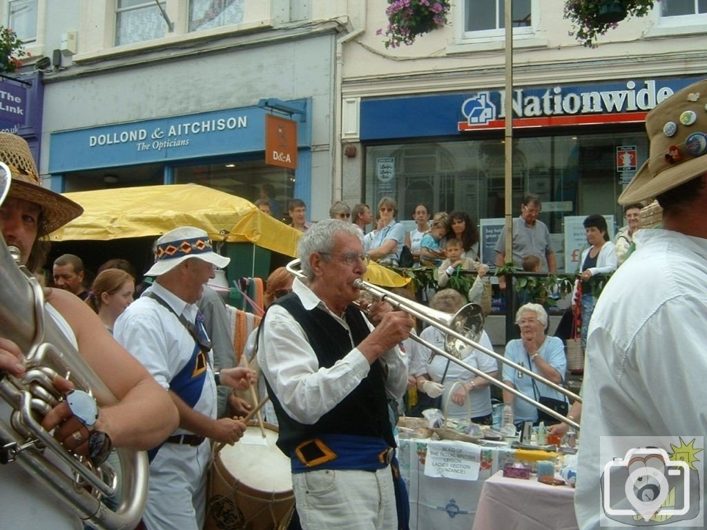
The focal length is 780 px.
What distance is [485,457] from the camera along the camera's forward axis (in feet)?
16.4

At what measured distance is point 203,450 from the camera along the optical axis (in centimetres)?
398

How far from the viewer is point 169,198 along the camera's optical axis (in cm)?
901

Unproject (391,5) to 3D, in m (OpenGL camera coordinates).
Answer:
(0.55, 3.70, -11.20)

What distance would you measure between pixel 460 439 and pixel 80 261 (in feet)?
12.7

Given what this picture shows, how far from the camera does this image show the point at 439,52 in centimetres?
1194

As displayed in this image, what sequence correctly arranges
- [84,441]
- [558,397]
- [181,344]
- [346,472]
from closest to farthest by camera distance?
1. [84,441]
2. [346,472]
3. [181,344]
4. [558,397]

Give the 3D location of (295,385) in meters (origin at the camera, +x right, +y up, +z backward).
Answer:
(-0.22, -0.47, -3.05)

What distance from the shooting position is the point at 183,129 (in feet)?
44.9

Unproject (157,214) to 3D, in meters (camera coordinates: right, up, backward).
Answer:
(-2.10, 0.54, -8.38)

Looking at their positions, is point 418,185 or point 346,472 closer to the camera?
point 346,472

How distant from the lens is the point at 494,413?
630 centimetres

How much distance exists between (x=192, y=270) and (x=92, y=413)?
2541 mm

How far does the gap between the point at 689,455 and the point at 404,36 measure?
34.2 ft

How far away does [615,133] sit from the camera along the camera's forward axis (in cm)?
1123

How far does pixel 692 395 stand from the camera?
5.28 ft

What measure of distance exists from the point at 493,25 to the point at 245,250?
600cm

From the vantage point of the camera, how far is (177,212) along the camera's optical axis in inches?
329

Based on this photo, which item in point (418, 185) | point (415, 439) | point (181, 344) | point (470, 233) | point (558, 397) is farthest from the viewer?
point (418, 185)

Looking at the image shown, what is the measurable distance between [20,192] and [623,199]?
5.35 feet

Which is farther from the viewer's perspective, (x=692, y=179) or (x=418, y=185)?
(x=418, y=185)

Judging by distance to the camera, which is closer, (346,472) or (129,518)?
(129,518)

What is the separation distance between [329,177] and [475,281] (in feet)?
16.1
